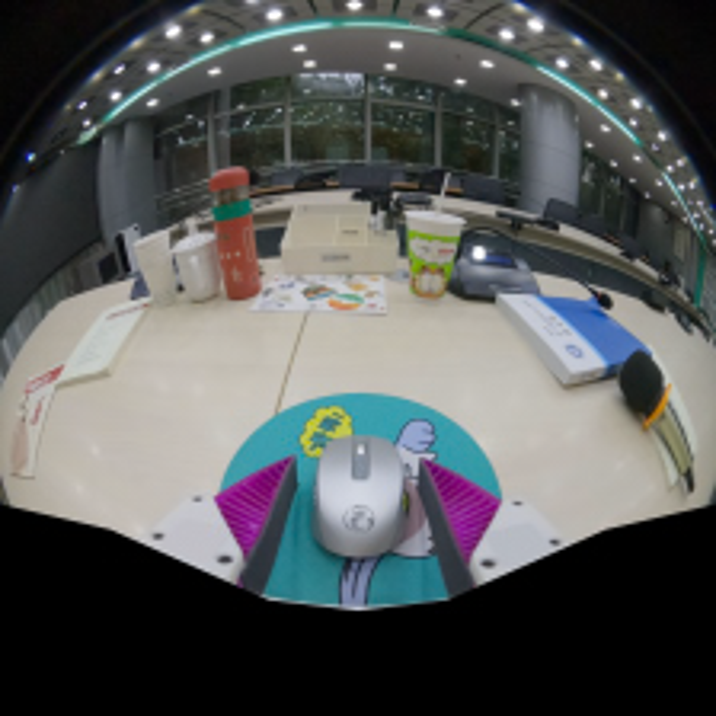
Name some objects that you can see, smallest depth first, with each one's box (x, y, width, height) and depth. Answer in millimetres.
- teal mouse pad: [221, 393, 281, 214], 141 mm
- silver computer mouse: [313, 435, 93, 121], 155 mm
- blue and white box: [495, 294, 154, 90], 311 mm
- green paper cup: [406, 211, 61, 86], 356 mm
- red thermos bottle: [211, 166, 51, 134], 373 mm
- white paper cup: [173, 233, 48, 67], 382 mm
- white paper cup: [134, 230, 42, 77], 386 mm
- colorful sticker sheet: [253, 275, 134, 41], 446 mm
- beige storage box: [281, 201, 119, 74], 510 mm
- black conference microphone: [495, 211, 119, 99], 1327 mm

